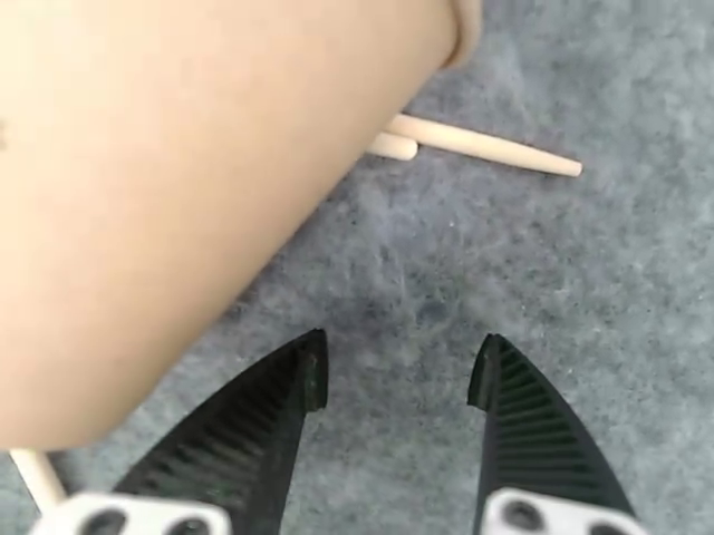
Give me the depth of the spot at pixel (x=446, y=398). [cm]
14.2 cm
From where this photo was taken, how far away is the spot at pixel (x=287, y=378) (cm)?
10.5 cm
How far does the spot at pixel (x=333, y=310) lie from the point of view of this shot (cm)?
13.4 cm
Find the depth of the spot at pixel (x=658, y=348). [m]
0.148 m
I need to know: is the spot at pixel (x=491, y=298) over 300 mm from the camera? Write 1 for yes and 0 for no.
0
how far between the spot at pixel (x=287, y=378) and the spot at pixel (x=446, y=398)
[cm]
5.6 cm
